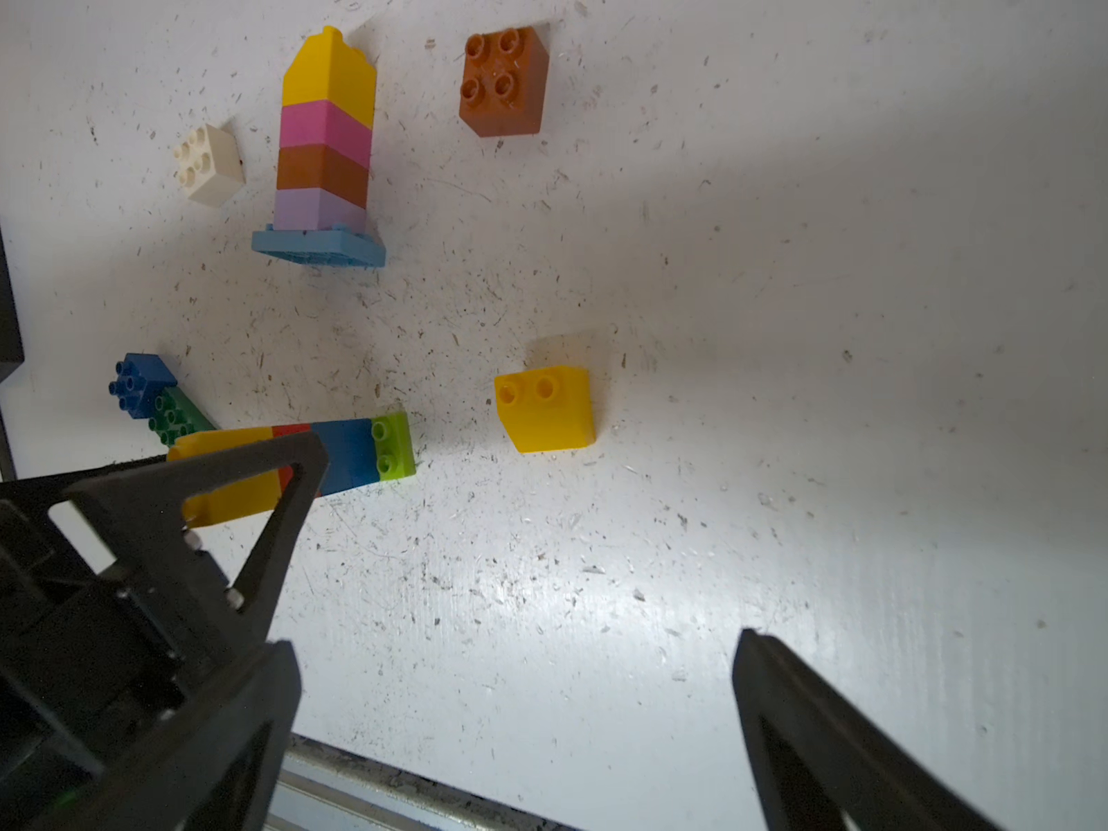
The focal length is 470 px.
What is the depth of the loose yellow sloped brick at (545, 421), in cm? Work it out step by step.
Physical size ~ 3.4 cm
Endpoints: (540, 369), (549, 451)
Size in pixels = sqrt((549 - 540)**2 + (451 - 369)**2) = 82 px
Distance = focal length * physical size / size in pixels = 470 * 3.4 / 82 = 19.5 cm
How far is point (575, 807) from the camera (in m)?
0.211
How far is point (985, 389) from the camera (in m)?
0.151
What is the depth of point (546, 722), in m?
0.217
